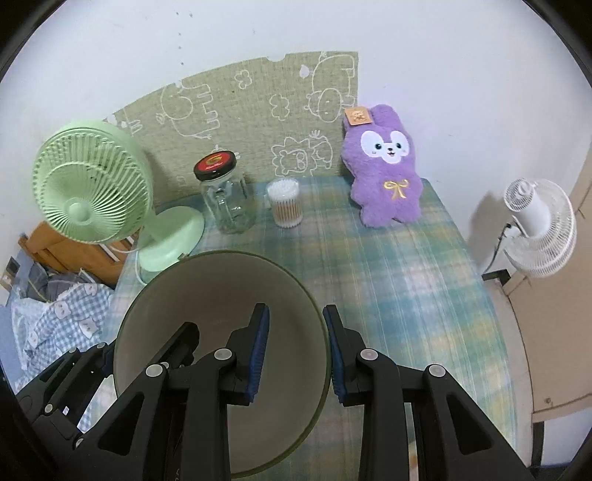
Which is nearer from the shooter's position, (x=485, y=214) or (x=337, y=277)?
(x=337, y=277)

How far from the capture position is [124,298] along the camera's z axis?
0.352 meters

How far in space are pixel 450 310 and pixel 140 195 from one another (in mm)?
463

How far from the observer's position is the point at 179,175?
447 millimetres

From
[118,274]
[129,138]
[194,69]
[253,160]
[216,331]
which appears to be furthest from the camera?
[118,274]

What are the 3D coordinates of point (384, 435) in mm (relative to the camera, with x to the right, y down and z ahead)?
(23, 46, 41)

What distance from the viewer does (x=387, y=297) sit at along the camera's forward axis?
0.301m

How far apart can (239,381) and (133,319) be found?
9.1cm

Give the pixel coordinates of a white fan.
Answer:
(536, 229)

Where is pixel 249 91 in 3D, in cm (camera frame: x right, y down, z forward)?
(-7.9, -28.3, 32.0)

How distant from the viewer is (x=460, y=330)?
24.8 cm

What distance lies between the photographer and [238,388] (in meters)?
0.064

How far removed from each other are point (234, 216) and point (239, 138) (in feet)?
0.534

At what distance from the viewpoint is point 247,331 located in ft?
0.293

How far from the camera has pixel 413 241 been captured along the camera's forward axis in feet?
1.154

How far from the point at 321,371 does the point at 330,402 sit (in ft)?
0.634

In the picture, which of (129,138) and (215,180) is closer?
(129,138)

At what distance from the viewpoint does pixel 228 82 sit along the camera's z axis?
30.1 cm
